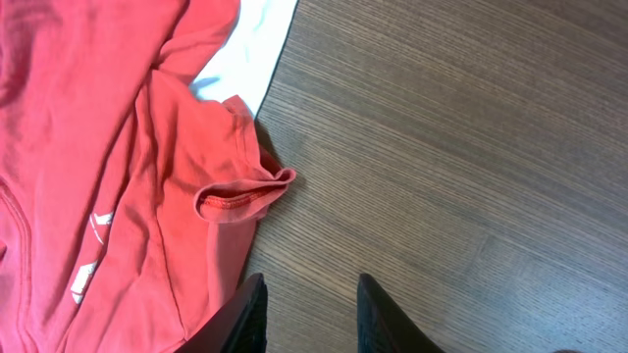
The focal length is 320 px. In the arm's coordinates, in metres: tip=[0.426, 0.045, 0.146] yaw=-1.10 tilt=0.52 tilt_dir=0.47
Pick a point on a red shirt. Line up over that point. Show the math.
Red shirt: pixel (142, 181)
Going straight down, the gripper lands at: (312, 232)
Gap right in the picture ≈ -0.118 m
Gap up in the picture ≈ 0.038 m
Picture right, in the arm's axes = (cos(yaw), sin(yaw)) = (cos(-1.10), sin(-1.10)) = (0.454, -0.891)
Picture up, in the arm's axes = (-sin(yaw), cos(yaw)) = (0.891, 0.454)
Move = gap right · picture right + gap up · picture up = -0.118 · (0.454, -0.891) + 0.038 · (0.891, 0.454) = (-0.020, 0.122) m
New position = tip + move = (0.426, 0.045) + (-0.020, 0.122) = (0.406, 0.167) m
Length of the move = √((-0.020)² + 0.122²) = 0.124 m
Already lined up (within 0.02 m)? 0.124 ≥ 0.02, so no
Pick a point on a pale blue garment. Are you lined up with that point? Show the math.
Pale blue garment: pixel (236, 74)
Going straight down, the gripper lands at: (312, 232)
Gap right in the picture ≈ -0.060 m
Gap up in the picture ≈ 0.124 m
Picture right, in the arm's axes = (cos(yaw), sin(yaw)) = (cos(-1.10), sin(-1.10)) = (0.454, -0.891)
Picture up, in the arm's axes = (-sin(yaw), cos(yaw)) = (0.891, 0.454)
Move = gap right · picture right + gap up · picture up = -0.060 · (0.454, -0.891) + 0.124 · (0.891, 0.454) = (0.083, 0.110) m
New position = tip + move = (0.426, 0.045) + (0.083, 0.110) = (0.509, 0.155) m
Length of the move = √(0.083² + 0.110²) = 0.138 m
Lined up (within 0.02 m)? 0.138 ≥ 0.02, so no
